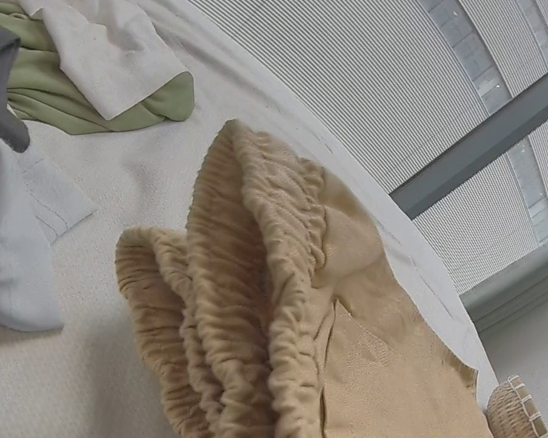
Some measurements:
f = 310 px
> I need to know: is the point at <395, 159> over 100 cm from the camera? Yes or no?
Yes
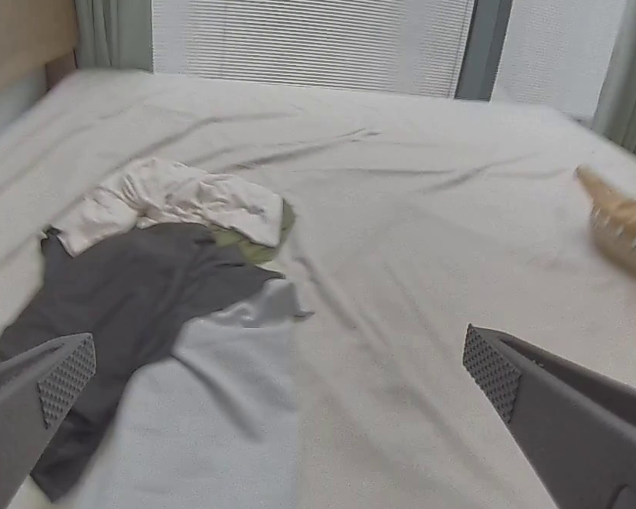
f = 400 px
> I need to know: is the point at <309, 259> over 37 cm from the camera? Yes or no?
Yes
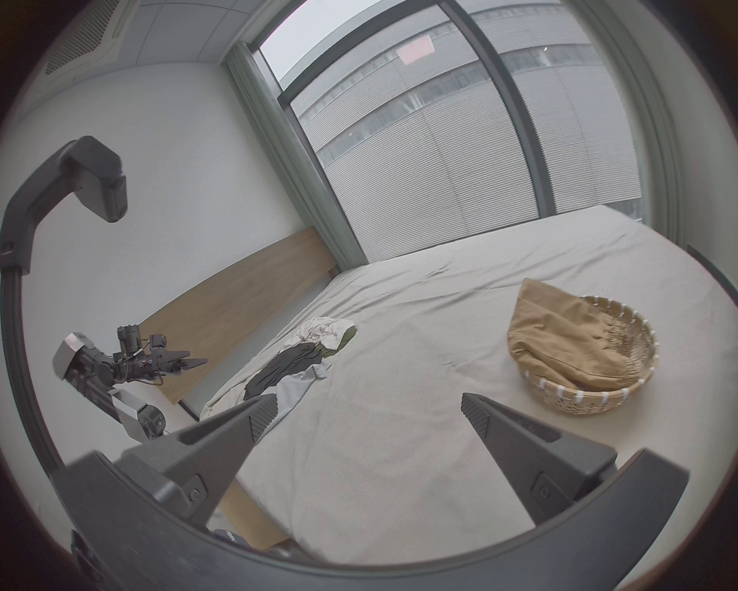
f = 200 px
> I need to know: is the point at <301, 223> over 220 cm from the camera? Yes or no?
No
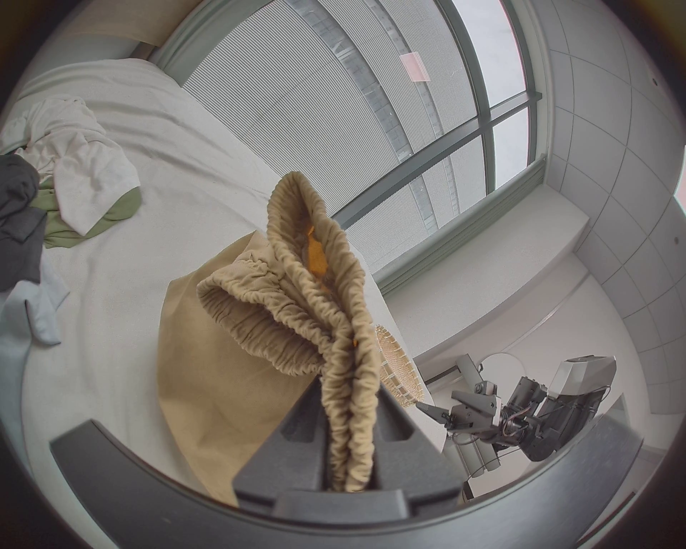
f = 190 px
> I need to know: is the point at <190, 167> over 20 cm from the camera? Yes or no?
Yes
